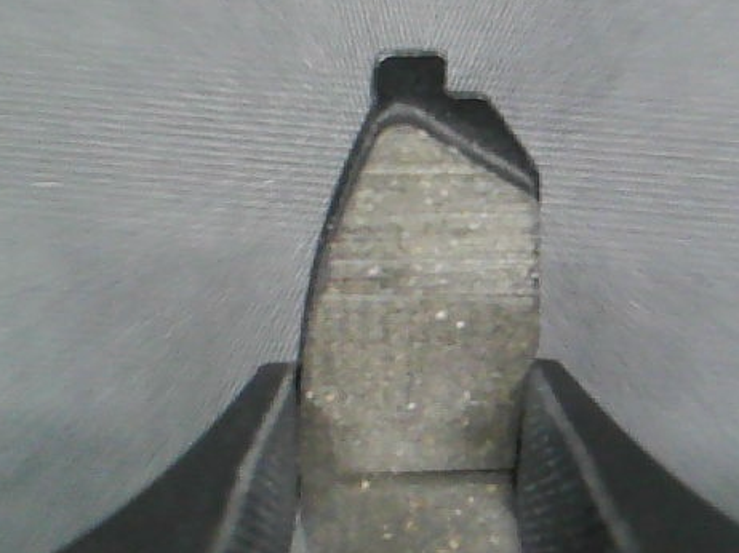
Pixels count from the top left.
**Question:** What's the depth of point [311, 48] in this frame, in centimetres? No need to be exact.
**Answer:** Somewhere near 21 cm.

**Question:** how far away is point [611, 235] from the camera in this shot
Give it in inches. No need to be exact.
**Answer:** Roughly 8 in.

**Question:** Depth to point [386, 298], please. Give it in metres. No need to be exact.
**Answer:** Looks like 0.12 m.

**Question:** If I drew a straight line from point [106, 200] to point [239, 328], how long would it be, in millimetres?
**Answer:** Around 48 mm.

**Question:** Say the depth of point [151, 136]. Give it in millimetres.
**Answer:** 210 mm.

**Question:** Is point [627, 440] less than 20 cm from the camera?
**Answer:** yes

